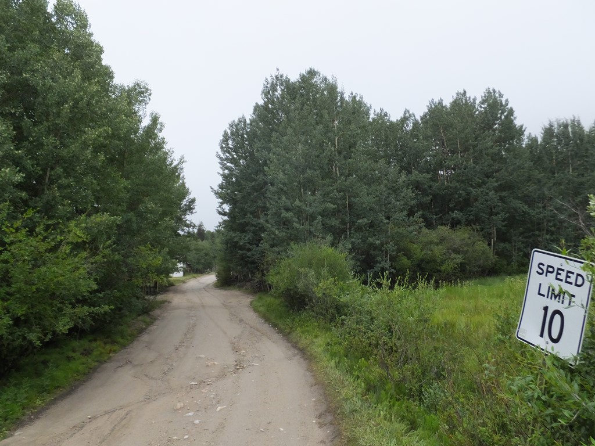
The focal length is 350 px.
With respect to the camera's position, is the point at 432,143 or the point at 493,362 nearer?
the point at 493,362

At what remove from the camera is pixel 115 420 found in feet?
20.0

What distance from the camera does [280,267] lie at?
16609mm

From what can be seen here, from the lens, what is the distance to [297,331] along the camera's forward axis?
12.2 meters

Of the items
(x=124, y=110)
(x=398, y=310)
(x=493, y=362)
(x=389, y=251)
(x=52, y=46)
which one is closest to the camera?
(x=493, y=362)

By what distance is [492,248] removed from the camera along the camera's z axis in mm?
33406

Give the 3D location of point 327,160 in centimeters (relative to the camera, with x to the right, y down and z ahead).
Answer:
(190, -397, 2202)

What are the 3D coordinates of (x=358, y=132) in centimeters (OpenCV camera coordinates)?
(410, -608, 2316)

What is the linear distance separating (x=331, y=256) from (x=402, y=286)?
5668mm

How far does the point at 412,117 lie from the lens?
41.1m

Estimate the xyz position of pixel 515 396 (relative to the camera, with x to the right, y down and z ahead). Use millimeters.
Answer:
(1740, 1387, 2768)

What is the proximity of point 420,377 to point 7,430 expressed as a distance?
279 inches

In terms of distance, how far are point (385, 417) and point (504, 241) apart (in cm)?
3828

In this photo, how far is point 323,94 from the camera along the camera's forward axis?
24562mm

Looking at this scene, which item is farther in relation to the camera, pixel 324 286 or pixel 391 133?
pixel 391 133

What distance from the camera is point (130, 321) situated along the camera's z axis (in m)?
15.5

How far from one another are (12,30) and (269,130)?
64.1 ft

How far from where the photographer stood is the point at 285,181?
21.0 m

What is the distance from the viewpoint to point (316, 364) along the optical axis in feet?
28.4

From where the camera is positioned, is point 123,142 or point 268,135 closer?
point 123,142

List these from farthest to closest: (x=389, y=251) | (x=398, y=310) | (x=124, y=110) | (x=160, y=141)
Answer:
(x=389, y=251) > (x=160, y=141) > (x=124, y=110) > (x=398, y=310)

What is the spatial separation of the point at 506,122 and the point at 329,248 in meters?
35.0

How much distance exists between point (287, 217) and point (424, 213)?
2082 cm
